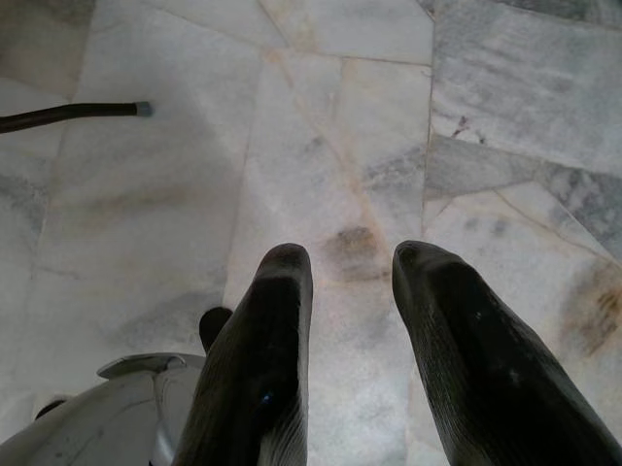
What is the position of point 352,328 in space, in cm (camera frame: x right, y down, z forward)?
(6.8, 17.0, 67.0)

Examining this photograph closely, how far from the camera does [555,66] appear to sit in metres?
0.77

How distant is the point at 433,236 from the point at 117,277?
0.56 metres

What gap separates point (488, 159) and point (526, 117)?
0.12 metres

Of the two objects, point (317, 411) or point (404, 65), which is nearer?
point (317, 411)

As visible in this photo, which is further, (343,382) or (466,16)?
(466,16)

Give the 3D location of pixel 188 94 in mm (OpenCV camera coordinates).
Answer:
(-232, -251, 728)

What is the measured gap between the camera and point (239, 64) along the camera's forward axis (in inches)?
29.20

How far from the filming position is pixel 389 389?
65.6 cm

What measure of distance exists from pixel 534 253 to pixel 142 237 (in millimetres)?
698

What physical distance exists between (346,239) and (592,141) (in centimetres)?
51.2

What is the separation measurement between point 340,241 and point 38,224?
53.2cm

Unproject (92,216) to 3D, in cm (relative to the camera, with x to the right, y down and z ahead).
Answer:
(-38.7, -2.2, 68.7)

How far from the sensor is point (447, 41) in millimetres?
767

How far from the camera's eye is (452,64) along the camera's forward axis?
2.484 ft

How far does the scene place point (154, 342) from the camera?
655 millimetres

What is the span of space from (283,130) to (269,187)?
0.366 feet

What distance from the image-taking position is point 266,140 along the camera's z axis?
717 millimetres

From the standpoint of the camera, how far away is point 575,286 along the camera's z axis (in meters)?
0.70

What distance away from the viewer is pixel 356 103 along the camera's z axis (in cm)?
73.4
